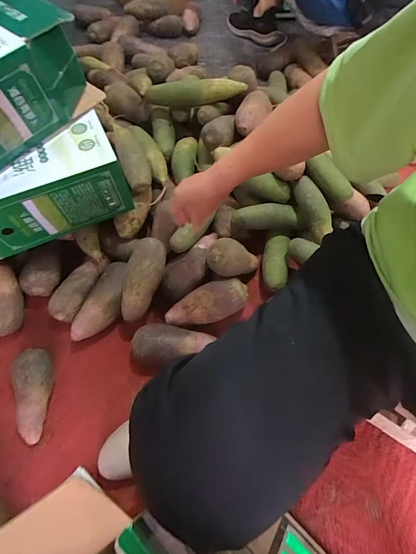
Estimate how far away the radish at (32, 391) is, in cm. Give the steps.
Edge pixels: (32, 348), (32, 445)
Actual size ≈ 17.6 cm
Size in pixels = 445 - 348 = 97 px
Focal length ≈ 320 px
Distance from the camera = focal length · actual size / size in pixels = 320 · 17.6 / 97 = 58.1 cm
